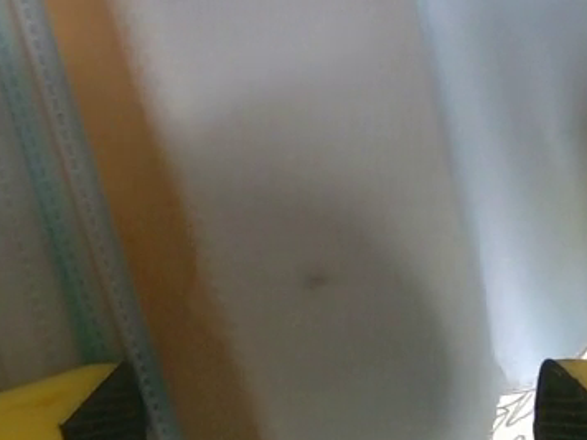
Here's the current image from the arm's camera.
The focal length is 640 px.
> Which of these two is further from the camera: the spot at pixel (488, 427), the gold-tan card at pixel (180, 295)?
the spot at pixel (488, 427)
